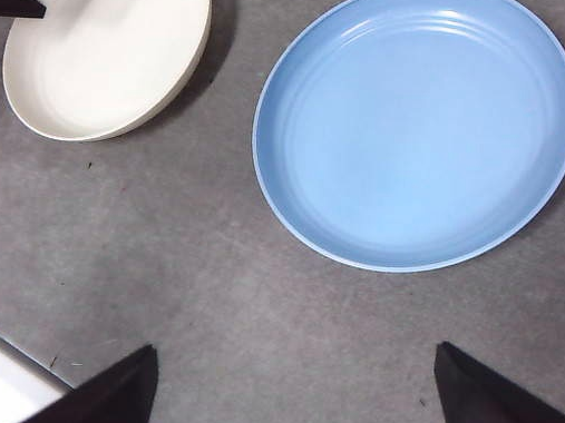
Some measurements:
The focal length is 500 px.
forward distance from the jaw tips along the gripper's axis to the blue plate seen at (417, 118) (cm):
23.9
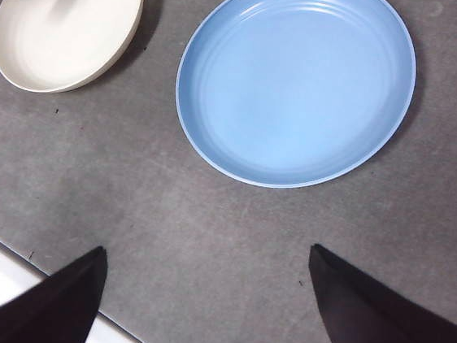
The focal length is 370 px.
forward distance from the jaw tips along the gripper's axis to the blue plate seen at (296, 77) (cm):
23.7
